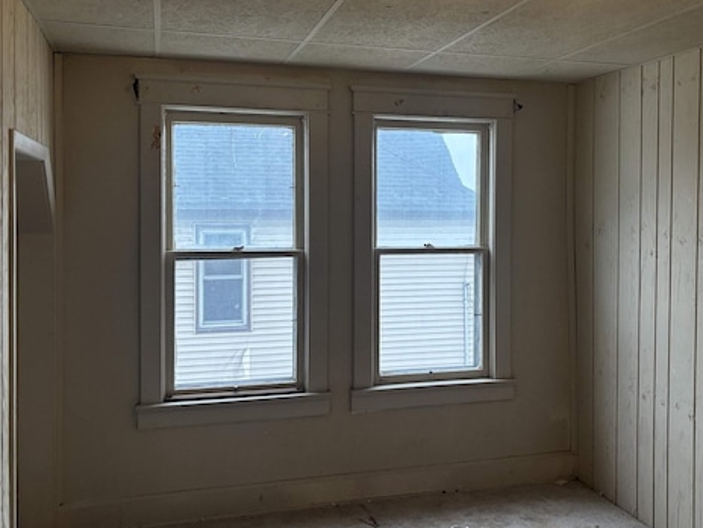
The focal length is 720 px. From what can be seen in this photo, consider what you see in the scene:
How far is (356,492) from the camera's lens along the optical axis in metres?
3.90

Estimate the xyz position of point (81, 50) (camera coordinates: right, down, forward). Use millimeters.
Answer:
(-1241, -980, 3356)

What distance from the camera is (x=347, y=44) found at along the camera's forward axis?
3.14 m

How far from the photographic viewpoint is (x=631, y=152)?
3576 mm

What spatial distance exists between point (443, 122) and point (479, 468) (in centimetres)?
194

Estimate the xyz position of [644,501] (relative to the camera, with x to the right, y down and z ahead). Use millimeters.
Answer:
(1457, 1177, 3579)

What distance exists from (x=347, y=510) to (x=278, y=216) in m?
1.56

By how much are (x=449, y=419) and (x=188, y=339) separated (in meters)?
1.48

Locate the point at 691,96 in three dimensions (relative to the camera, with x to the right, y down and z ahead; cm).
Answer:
(151, -74, 313)

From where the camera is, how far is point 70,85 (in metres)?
3.44

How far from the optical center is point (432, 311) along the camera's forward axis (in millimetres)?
4036

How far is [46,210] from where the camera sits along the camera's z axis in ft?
10.8

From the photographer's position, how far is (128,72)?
11.4 feet

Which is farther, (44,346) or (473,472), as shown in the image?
(473,472)

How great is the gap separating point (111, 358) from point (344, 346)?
45.6 inches

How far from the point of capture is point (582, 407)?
13.5 feet

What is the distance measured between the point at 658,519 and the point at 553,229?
159cm

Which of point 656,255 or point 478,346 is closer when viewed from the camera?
point 656,255

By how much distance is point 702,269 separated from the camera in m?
3.14

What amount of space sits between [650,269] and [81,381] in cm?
281
